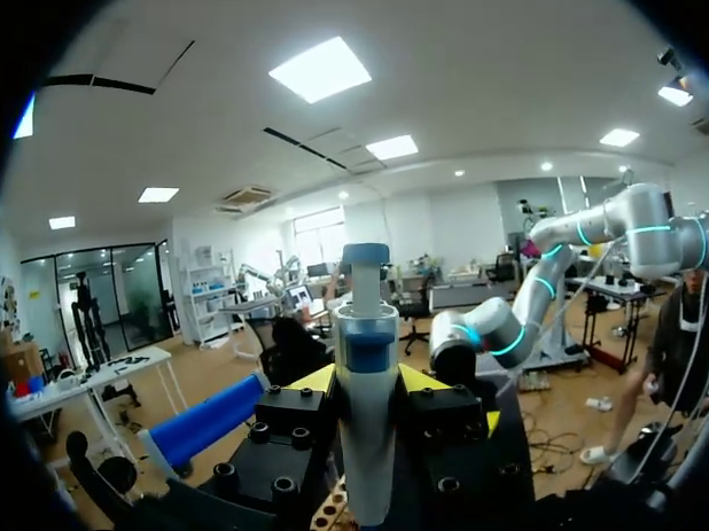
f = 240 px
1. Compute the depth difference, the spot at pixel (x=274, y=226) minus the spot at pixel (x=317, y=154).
about 332 centimetres
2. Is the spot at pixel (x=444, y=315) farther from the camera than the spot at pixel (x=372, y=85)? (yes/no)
no
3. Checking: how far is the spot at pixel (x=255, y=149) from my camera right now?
about 247 centimetres
